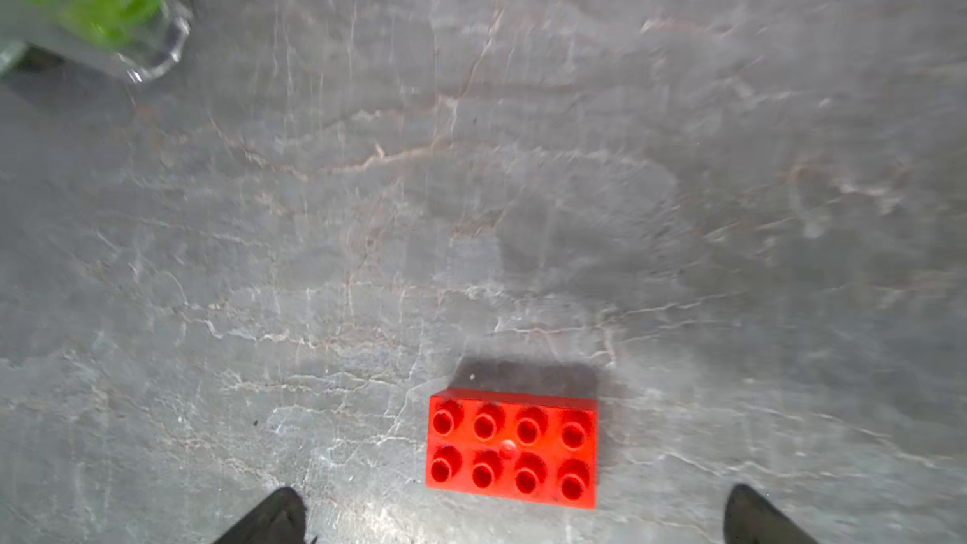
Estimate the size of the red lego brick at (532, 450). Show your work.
True size ≈ 6.4 cm
Edge pixels: (427, 442), (596, 455)
Apparent size = sqrt((596 - 427)^2 + (455 - 442)^2) = 169 px
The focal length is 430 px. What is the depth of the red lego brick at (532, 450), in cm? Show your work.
Depth = focal length * true size / apparent size = 430 * 6.4 / 169 = 16.3 cm
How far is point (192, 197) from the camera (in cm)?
22.5
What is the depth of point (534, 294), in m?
0.18
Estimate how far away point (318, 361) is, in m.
0.20
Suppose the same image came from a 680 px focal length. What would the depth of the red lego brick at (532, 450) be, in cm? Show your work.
Depth = focal length * true size / apparent size = 680 * 6.4 / 169 = 25.8 cm
